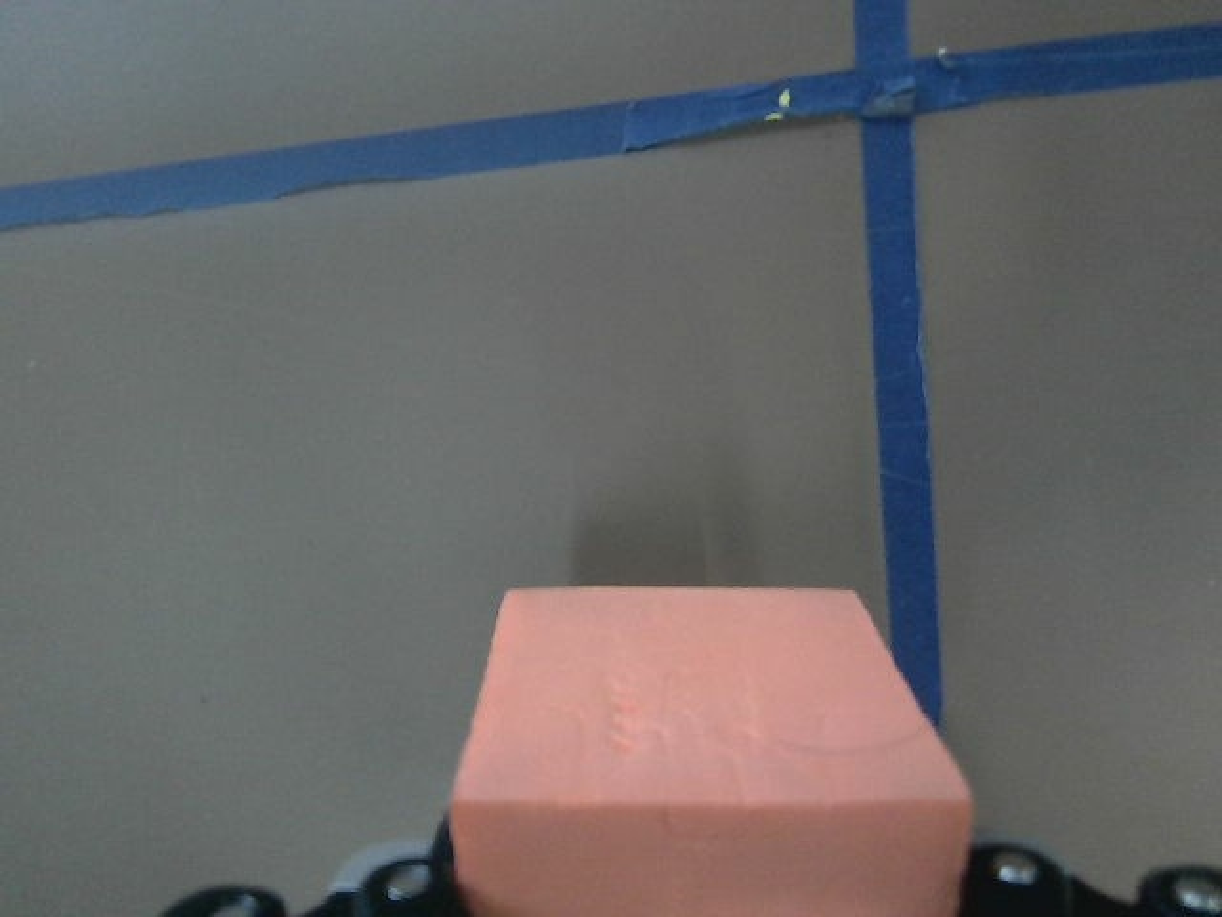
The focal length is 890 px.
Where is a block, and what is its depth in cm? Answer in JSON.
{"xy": [684, 753], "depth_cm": 11.7}
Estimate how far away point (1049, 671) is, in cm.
18.1
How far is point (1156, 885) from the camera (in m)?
0.101
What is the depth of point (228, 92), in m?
0.182
